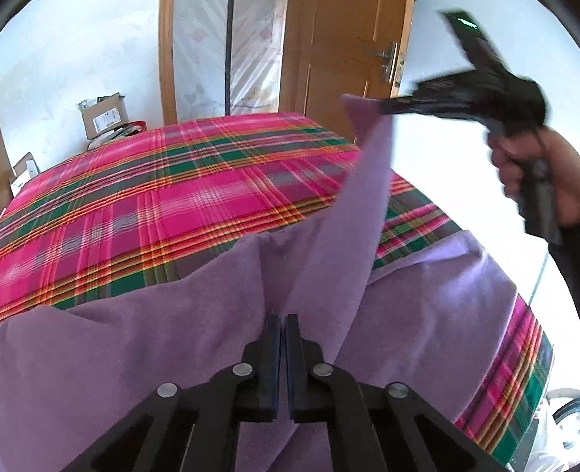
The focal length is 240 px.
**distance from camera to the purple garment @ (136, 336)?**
10.8 cm

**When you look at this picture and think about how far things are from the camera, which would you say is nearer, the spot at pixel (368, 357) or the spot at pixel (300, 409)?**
The spot at pixel (300, 409)

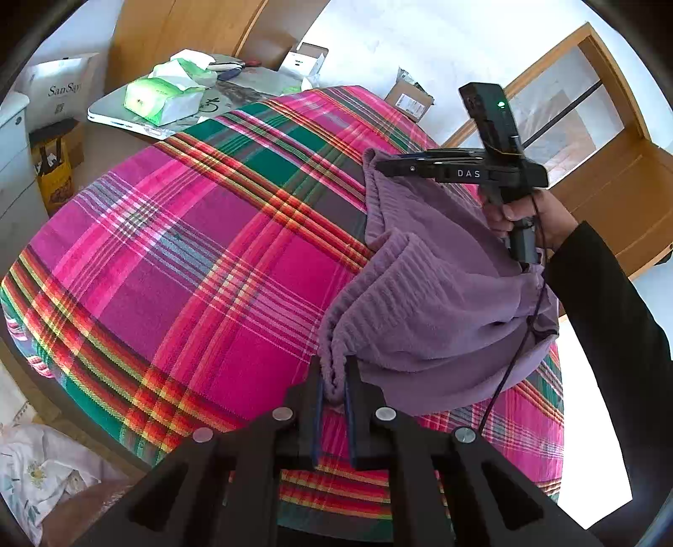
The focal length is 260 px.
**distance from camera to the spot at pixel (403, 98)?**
91.3 cm

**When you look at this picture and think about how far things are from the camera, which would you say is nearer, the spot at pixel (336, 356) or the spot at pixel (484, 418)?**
The spot at pixel (336, 356)

